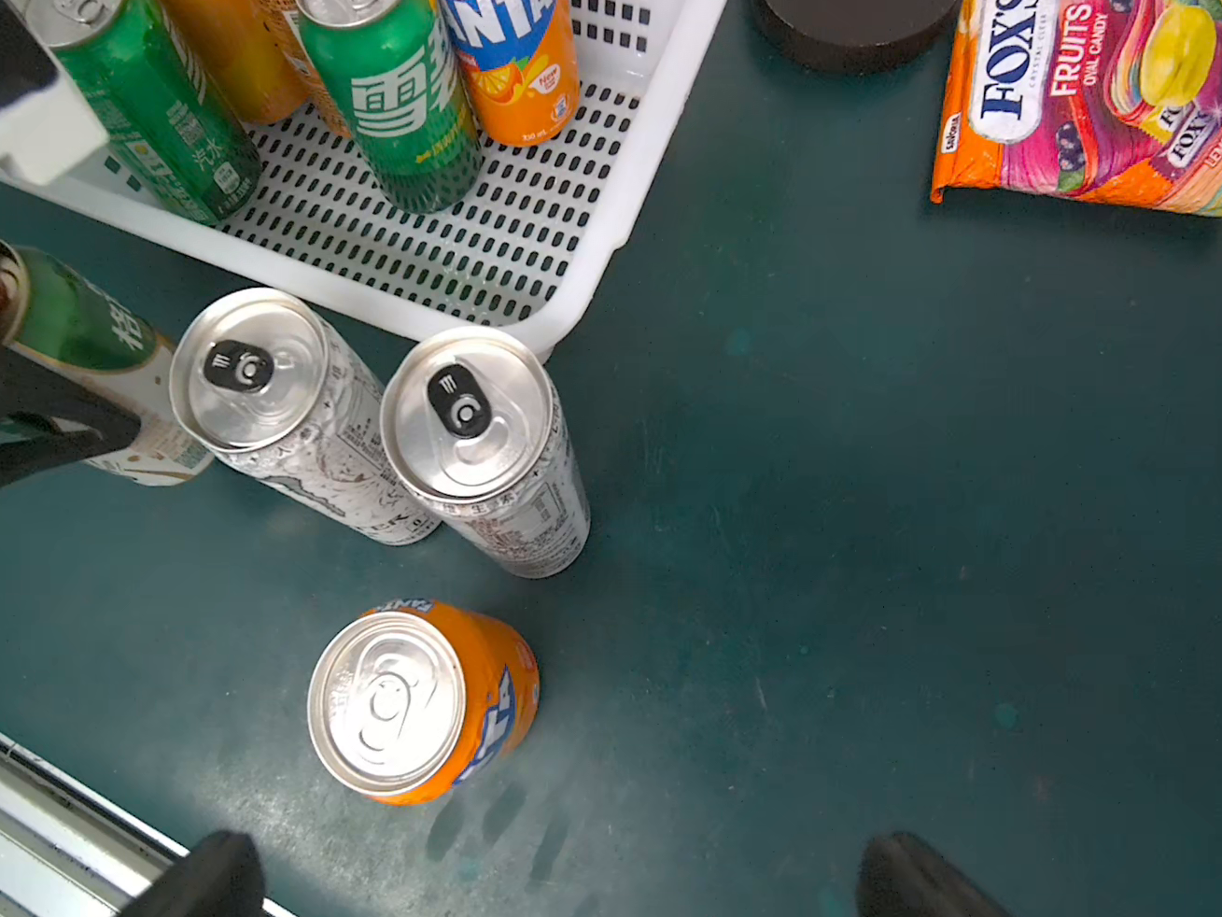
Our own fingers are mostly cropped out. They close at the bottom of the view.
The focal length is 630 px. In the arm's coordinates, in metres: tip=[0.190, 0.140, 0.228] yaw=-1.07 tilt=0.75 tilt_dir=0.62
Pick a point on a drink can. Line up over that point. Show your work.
Drink can: pixel (87, 345)
Spot straight below the gripper: (595, 764)
Error right in the picture ≈ -0.194 m
Error up in the picture ≈ 0.150 m
Picture right, in the arm's axes = (cos(yaw), sin(yaw)) = (cos(-1.07), sin(-1.07)) = (0.480, -0.877)
Picture up, in the arm's axes = (-sin(yaw), cos(yaw)) = (0.877, 0.480)
Move = error right * picture right + error up * picture up = -0.194 * (0.480, -0.877) + 0.150 * (0.877, 0.480) = (0.038, 0.242) m
Goal = tip + move = (0.190, 0.140) + (0.038, 0.242) = (0.228, 0.382) m
Length of the move = sqrt(0.038^2 + 0.242^2) = 0.245 m
Already lined up (within 0.02 m)? 0.245 >= 0.02, so no
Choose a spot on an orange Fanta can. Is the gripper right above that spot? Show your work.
Orange Fanta can: pixel (407, 706)
Spot straight below the gripper: (595, 764)
Error right in the picture ≈ -0.058 m
Error up in the picture ≈ 0.024 m
Picture right, in the arm's axes = (cos(yaw), sin(yaw)) = (cos(-1.07), sin(-1.07)) = (0.480, -0.877)
Picture up, in the arm's axes = (-sin(yaw), cos(yaw)) = (0.877, 0.480)
Move = error right * picture right + error up * picture up = -0.058 * (0.480, -0.877) + 0.024 * (0.877, 0.480) = (-0.007, 0.062) m
Goal = tip + move = (0.190, 0.140) + (-0.007, 0.062) = (0.183, 0.202) m
Length of the move = sqrt((-0.007)^2 + 0.062^2) = 0.062 m
Lined up (within 0.02 m)? 0.062 >= 0.02, so no
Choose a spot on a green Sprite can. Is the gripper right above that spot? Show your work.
Green Sprite can: pixel (400, 102)
Spot straight below the gripper: (595, 764)
Error right in the picture ≈ -0.087 m
Error up in the picture ≈ 0.284 m
Picture right, in the arm's axes = (cos(yaw), sin(yaw)) = (cos(-1.07), sin(-1.07)) = (0.480, -0.877)
Picture up, in the arm's axes = (-sin(yaw), cos(yaw)) = (0.877, 0.480)
Move = error right * picture right + error up * picture up = -0.087 * (0.480, -0.877) + 0.284 * (0.877, 0.480) = (0.207, 0.213) m
Goal = tip + move = (0.190, 0.140) + (0.207, 0.213) = (0.397, 0.353) m
Length of the move = sqrt(0.207^2 + 0.213^2) = 0.297 m
Lined up (within 0.02 m)? 0.297 >= 0.02, so no
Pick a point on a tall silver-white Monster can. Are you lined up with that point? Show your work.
Tall silver-white Monster can: pixel (262, 376)
Spot straight below the gripper: (595, 764)
Error right in the picture ≈ -0.102 m
Error up in the picture ≈ 0.120 m
Picture right, in the arm's axes = (cos(yaw), sin(yaw)) = (cos(-1.07), sin(-1.07)) = (0.480, -0.877)
Picture up, in the arm's axes = (-sin(yaw), cos(yaw)) = (0.877, 0.480)
Move = error right * picture right + error up * picture up = -0.102 * (0.480, -0.877) + 0.120 * (0.877, 0.480) = (0.056, 0.147) m
Goal = tip + move = (0.190, 0.140) + (0.056, 0.147) = (0.246, 0.287) m
Length of the move = sqrt(0.056^2 + 0.147^2) = 0.157 m
Lined up (within 0.02 m)? 0.157 >= 0.02, so no
